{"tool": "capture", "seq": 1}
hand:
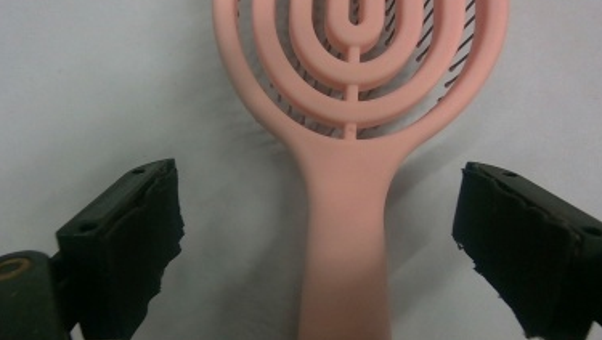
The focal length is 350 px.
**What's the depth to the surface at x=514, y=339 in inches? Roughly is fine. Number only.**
4

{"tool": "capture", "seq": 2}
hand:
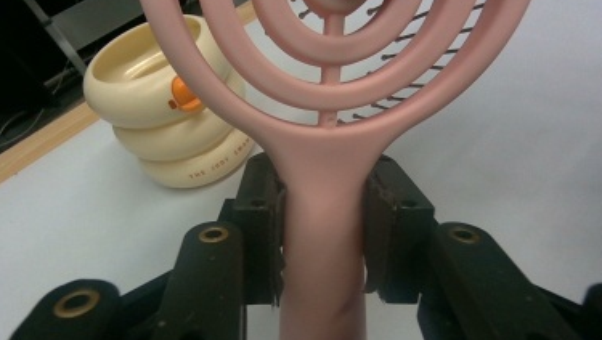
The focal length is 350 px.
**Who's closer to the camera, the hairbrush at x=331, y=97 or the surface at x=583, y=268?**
hairbrush at x=331, y=97

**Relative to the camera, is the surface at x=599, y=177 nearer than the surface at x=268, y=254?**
No

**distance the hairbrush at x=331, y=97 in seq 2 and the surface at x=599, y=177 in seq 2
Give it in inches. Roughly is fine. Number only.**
9

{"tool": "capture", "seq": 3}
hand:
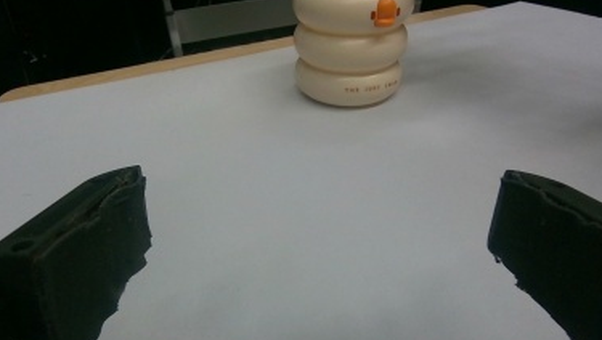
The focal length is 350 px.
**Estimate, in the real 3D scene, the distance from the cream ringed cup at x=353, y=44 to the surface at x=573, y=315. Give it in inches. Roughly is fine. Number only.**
10

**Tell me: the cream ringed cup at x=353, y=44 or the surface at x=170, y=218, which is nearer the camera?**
surface at x=170, y=218

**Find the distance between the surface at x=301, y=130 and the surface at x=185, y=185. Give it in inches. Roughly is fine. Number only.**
4

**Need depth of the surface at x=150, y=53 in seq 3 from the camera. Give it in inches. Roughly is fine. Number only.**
62

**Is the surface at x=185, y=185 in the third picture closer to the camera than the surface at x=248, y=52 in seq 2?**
No

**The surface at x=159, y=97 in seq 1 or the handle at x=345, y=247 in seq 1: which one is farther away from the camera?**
surface at x=159, y=97 in seq 1

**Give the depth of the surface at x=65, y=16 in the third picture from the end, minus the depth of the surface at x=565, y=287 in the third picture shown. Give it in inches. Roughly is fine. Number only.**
2

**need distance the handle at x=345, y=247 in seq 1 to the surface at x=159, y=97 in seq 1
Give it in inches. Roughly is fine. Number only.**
3

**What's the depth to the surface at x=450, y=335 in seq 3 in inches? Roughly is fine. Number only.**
6

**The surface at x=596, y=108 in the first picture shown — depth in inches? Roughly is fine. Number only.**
5

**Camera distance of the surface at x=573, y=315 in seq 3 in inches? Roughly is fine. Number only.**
3

